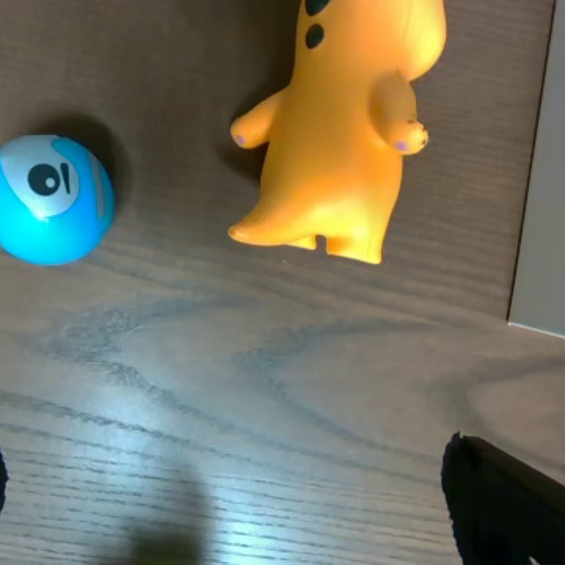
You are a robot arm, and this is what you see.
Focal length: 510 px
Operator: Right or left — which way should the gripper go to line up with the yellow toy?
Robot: Right.
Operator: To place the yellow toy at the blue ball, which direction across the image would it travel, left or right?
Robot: Left.
